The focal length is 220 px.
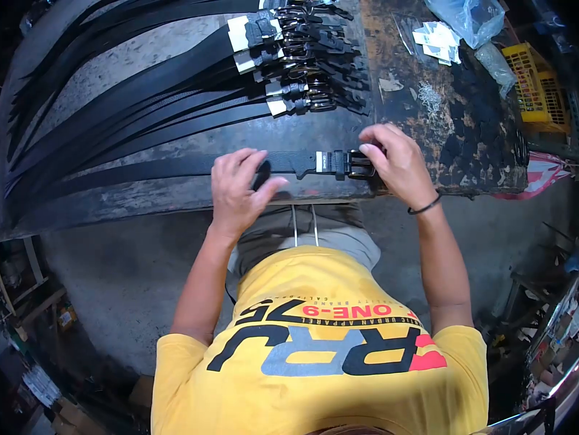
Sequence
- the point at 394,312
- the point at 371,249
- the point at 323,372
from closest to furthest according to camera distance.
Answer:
1. the point at 323,372
2. the point at 394,312
3. the point at 371,249

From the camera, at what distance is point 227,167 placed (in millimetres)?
310

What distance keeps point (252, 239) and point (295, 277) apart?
0.224 metres

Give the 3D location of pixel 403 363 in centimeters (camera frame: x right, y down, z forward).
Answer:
(11.6, 14.5, 16.5)

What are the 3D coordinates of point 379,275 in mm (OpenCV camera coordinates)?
(646, 409, 1459)

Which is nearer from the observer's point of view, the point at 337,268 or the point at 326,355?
the point at 326,355

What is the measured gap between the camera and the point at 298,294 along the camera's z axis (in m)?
0.279

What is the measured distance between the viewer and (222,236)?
32.8cm

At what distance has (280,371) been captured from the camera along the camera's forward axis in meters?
0.166

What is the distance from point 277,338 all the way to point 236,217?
18.5 centimetres

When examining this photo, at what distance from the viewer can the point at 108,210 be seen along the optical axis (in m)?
0.374

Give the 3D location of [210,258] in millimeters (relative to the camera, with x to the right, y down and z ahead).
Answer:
(-122, 64, 328)

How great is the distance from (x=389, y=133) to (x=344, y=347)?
25.9 centimetres

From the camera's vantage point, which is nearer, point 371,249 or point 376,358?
point 376,358

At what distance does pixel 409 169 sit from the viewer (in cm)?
24.9

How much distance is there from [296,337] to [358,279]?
14.5cm

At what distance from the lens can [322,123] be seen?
0.364 metres

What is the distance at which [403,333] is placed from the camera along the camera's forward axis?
200mm

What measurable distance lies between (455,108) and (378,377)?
0.525 meters

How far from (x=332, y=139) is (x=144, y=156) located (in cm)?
36.1

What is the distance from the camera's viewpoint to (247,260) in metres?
0.531

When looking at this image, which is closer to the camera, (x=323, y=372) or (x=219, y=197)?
(x=323, y=372)

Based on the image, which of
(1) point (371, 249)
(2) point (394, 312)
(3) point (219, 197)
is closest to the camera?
(2) point (394, 312)
